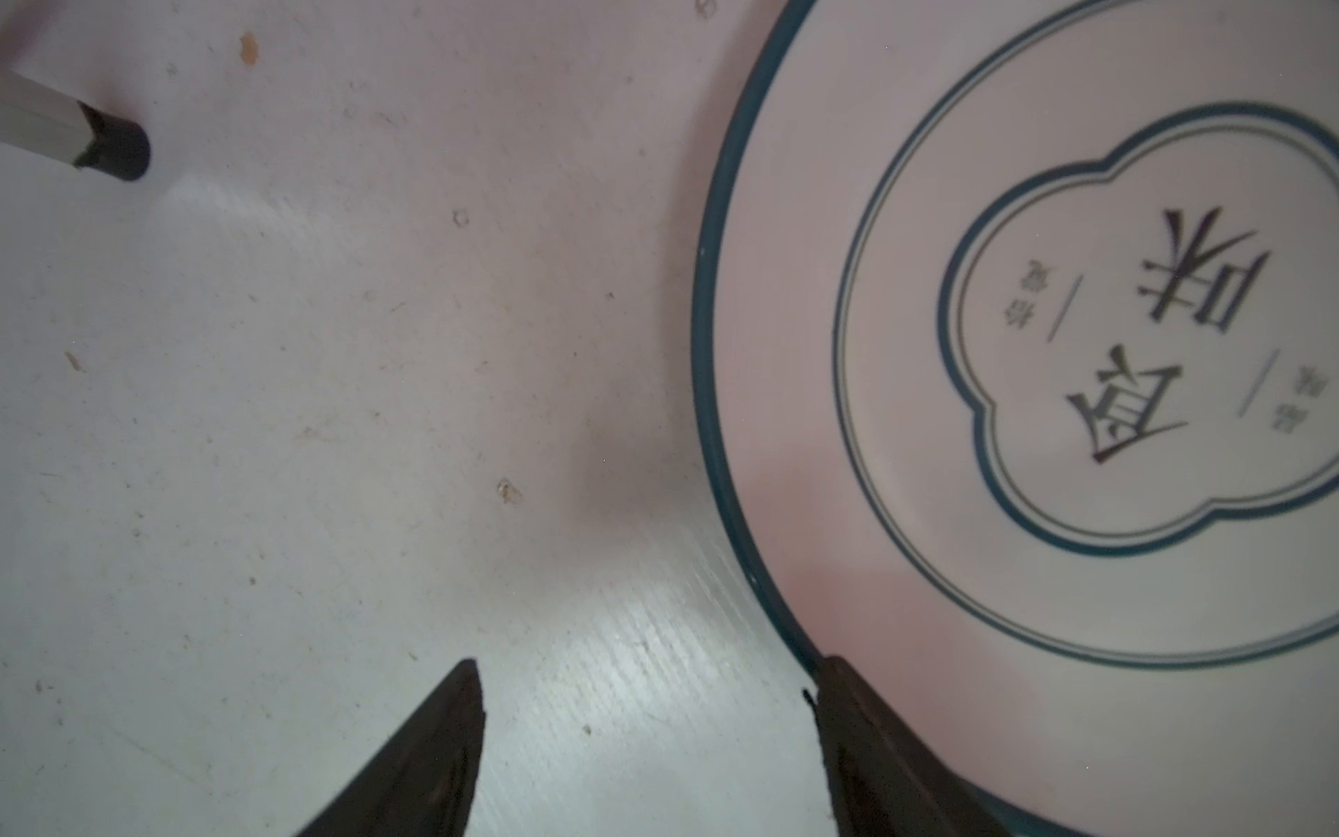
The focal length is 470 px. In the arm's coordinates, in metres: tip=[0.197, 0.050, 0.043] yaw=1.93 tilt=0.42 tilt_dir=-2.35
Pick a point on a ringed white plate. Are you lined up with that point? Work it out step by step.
Ringed white plate: pixel (1015, 298)
Where the gripper would land: (660, 604)
Error right in the image ~ 0.078 m
Error up in the image ~ 0.074 m
Image right, in the arm's axes = (cos(yaw), sin(yaw)) = (cos(1.93), sin(1.93)) = (-0.352, 0.936)
Image up, in the arm's axes = (-sin(yaw), cos(yaw)) = (-0.936, -0.352)
Move = error right * image right + error up * image up = 0.078 * (-0.352, 0.936) + 0.074 * (-0.936, -0.352) = (-0.097, 0.047) m
Target = tip + move = (0.197, 0.050) + (-0.097, 0.047) = (0.100, 0.097) m
Distance to move = sqrt((-0.097)**2 + 0.047**2) = 0.108 m
Lined up (within 0.02 m)? 0.108 >= 0.02, so no
